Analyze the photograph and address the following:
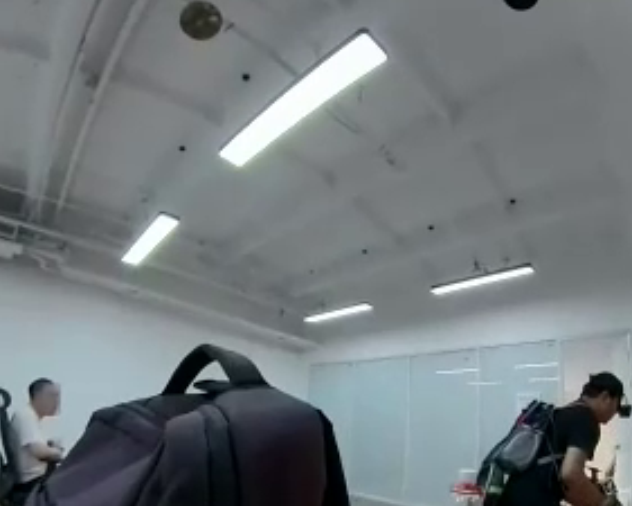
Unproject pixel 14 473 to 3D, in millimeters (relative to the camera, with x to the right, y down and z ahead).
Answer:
(-1851, 1276, 1267)

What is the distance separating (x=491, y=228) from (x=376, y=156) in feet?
6.007

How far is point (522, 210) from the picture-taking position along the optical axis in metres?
4.186

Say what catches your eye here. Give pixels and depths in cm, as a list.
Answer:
- backpack (187,459): 13.4 cm

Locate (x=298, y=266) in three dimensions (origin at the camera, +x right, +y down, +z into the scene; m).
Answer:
(-0.296, 0.219, 5.861)

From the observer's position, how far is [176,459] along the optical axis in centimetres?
13.1

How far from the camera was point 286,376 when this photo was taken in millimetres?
6038

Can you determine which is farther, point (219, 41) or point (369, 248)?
point (369, 248)

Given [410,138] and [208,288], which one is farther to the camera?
[208,288]

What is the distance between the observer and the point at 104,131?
2996mm

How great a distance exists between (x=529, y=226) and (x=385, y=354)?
2.903 metres

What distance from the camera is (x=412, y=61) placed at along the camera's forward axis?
2721 mm

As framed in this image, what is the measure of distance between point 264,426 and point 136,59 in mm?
3085

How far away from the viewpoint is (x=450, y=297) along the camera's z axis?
545.6 centimetres

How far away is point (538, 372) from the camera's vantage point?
13.903 feet

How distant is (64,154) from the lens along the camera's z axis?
2978 mm

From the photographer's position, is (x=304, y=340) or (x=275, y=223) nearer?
(x=275, y=223)

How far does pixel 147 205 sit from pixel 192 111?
1.674 metres
